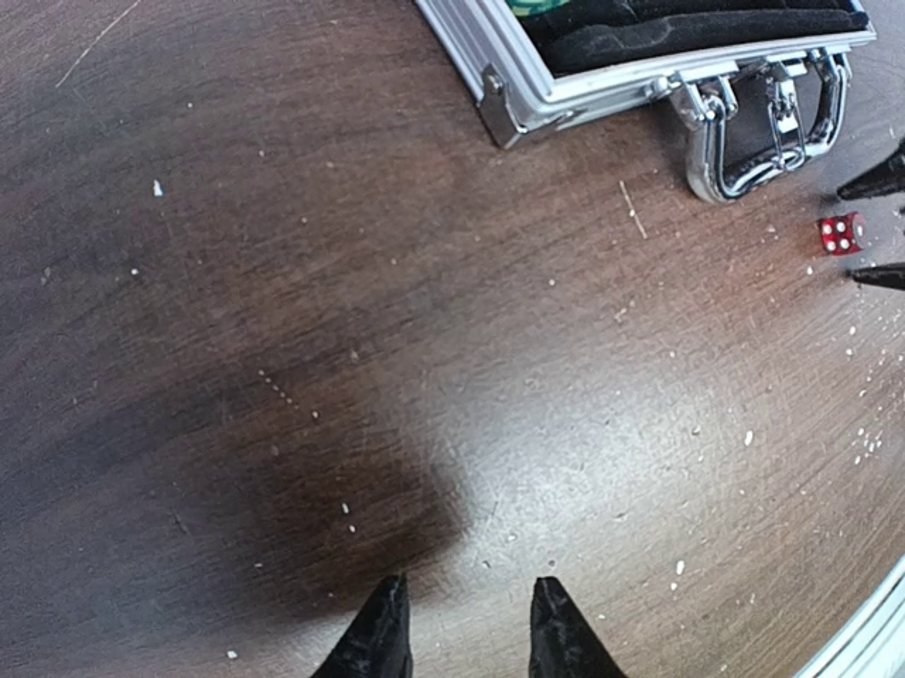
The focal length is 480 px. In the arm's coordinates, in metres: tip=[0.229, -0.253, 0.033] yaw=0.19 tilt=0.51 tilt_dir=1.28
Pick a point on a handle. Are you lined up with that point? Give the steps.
Handle: at (704, 105)
Where the gripper would land: (443, 554)
Error right in the picture ≈ 0.062 m
Error up in the picture ≈ 0.120 m
Picture right, in the arm's axes = (cos(yaw), sin(yaw)) = (cos(0.19), sin(0.19)) = (0.982, 0.189)
Picture up, in the arm's axes = (-sin(yaw), cos(yaw)) = (-0.189, 0.982)
Move = error right * picture right + error up * picture up = 0.062 * (0.982, 0.189) + 0.120 * (-0.189, 0.982) = (0.038, 0.130) m
New position = tip + move = (0.229, -0.253) + (0.038, 0.130) = (0.267, -0.123) m
Distance to move = sqrt(0.038^2 + 0.130^2) = 0.135 m
Lined up (within 0.02 m)? 0.135 >= 0.02, so no
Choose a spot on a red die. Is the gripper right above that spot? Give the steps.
Red die: at (840, 232)
Where the gripper would land: (443, 554)
Error right in the picture ≈ 0.155 m
Error up in the picture ≈ 0.104 m
Picture right, in the arm's axes = (cos(yaw), sin(yaw)) = (cos(0.19), sin(0.19)) = (0.982, 0.189)
Picture up, in the arm's axes = (-sin(yaw), cos(yaw)) = (-0.189, 0.982)
Move = error right * picture right + error up * picture up = 0.155 * (0.982, 0.189) + 0.104 * (-0.189, 0.982) = (0.133, 0.131) m
New position = tip + move = (0.229, -0.253) + (0.133, 0.131) = (0.362, -0.122) m
Distance to move = sqrt(0.133^2 + 0.131^2) = 0.187 m
Lined up (within 0.02 m)? 0.187 >= 0.02, so no
